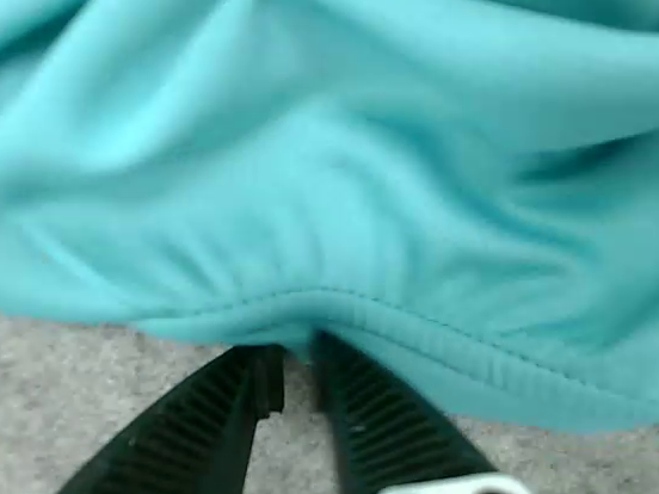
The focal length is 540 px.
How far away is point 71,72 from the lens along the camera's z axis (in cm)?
9.5

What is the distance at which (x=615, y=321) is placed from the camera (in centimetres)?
11.9

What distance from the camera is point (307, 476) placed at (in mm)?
132

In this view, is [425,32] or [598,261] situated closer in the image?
[425,32]

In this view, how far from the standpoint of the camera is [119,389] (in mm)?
121

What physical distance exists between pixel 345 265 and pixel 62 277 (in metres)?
0.06

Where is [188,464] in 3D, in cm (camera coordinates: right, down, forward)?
(-2.2, 3.4, 8.4)

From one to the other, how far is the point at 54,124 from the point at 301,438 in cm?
8.5

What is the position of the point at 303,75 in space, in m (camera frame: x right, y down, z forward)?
(-0.005, -0.032, 0.101)

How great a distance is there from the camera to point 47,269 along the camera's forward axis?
108mm

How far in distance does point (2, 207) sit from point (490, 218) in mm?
96

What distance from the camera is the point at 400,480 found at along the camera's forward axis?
3.20 inches

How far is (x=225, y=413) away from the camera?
9.6 cm

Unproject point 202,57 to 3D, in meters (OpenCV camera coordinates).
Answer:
(-0.022, -0.033, 0.095)

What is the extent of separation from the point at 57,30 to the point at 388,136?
0.212 ft

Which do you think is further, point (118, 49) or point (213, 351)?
point (213, 351)

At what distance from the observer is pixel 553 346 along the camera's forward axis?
0.391 ft

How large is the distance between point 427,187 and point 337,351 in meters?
0.04

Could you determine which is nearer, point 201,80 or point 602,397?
point 201,80

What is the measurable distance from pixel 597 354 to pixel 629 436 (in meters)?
0.03

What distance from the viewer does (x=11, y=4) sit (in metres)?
0.09
